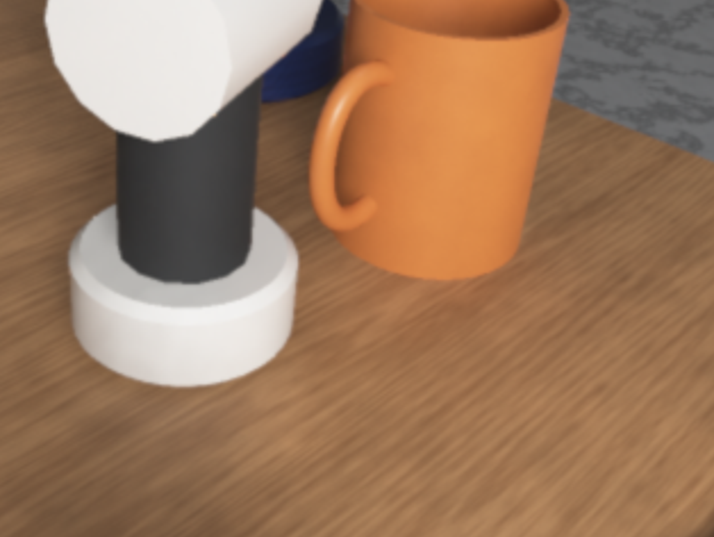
### Estimate the distance between the camera and the point at (496,126).
The z-distance from the camera to the point at (496,126) is 41.9 centimeters.

### Estimate the distance between the camera and the point at (278,317).
The z-distance from the camera to the point at (278,317) is 38.9 centimeters.

### Estimate the distance between the camera and the point at (183,126).
The z-distance from the camera to the point at (183,126) is 32.4 centimeters.

